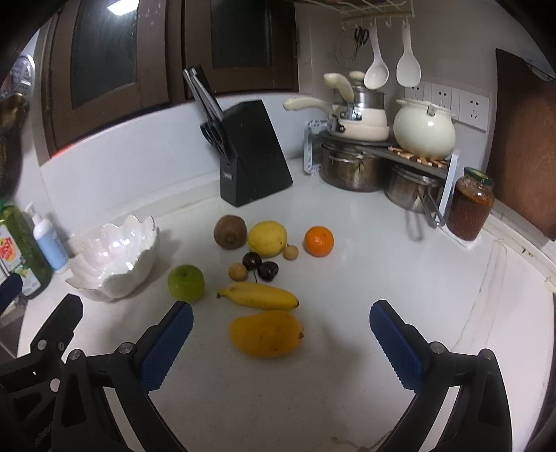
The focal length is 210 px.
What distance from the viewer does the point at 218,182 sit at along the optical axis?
1.701 feet

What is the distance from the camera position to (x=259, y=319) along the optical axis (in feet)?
0.678

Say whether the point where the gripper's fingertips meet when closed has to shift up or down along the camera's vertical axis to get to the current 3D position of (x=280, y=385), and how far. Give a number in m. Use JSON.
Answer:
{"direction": "down", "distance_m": 0.109}

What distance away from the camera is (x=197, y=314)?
25.2 centimetres

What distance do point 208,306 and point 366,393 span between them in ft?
0.715

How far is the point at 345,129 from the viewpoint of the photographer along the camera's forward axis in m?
0.447

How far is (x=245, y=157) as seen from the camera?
1.374ft

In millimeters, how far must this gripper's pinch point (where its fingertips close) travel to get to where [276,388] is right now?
121

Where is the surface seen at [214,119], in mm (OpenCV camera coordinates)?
(-131, -237, 364)

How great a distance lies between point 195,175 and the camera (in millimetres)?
491

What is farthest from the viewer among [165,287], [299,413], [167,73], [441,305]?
[167,73]

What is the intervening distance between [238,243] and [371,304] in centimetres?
22.2

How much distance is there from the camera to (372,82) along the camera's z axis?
0.376 metres

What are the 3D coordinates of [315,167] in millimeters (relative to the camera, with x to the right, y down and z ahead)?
(102, -214, 605)

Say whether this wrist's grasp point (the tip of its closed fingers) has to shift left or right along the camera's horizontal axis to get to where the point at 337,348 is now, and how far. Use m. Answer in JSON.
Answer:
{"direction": "right", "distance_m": 0.061}

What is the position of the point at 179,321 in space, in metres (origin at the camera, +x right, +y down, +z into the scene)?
(-0.051, 0.041, 0.093)

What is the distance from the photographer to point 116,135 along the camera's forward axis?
12.72 inches

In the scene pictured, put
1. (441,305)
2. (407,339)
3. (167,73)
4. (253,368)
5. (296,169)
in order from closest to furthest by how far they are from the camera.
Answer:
(407,339) → (253,368) → (441,305) → (167,73) → (296,169)

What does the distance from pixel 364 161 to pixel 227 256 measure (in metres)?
0.376

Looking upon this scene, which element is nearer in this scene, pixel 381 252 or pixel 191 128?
pixel 381 252

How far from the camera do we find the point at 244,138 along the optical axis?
39.5cm

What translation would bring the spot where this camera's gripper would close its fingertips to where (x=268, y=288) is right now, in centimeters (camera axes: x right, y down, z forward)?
(-1.7, 2.3, 12.5)

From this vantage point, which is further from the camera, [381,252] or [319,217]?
[319,217]

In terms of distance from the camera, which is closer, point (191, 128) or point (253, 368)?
point (253, 368)

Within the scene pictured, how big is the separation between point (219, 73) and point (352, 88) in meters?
0.345

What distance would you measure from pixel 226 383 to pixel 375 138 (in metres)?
0.549

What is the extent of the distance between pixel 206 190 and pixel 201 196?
0.072 feet
